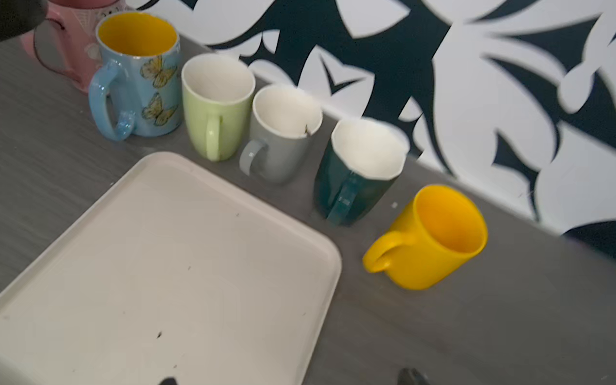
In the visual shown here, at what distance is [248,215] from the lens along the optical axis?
0.395 metres

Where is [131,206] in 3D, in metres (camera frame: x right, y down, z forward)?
(-0.201, 0.015, 0.360)

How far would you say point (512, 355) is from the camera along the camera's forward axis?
1.287 feet

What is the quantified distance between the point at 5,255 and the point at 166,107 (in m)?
0.217

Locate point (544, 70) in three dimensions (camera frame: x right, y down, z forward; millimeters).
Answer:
(305, -148, 442)

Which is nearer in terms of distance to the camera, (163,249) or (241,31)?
(163,249)

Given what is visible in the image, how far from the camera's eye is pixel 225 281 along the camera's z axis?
0.343 metres

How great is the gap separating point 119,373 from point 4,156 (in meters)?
0.273

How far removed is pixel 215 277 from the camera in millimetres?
343

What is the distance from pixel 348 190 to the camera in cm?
33.4

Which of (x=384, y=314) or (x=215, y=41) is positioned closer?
(x=384, y=314)

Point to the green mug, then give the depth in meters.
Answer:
[216,104], 0.343 meters

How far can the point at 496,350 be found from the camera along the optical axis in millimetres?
391

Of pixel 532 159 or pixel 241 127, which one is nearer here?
pixel 241 127

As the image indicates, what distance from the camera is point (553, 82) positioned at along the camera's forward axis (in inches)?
17.55

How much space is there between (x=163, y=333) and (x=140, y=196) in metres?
0.152

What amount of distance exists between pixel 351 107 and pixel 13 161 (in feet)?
1.559

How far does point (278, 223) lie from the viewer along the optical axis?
400 mm

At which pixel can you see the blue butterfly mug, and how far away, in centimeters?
[139,73], 34.5 centimeters
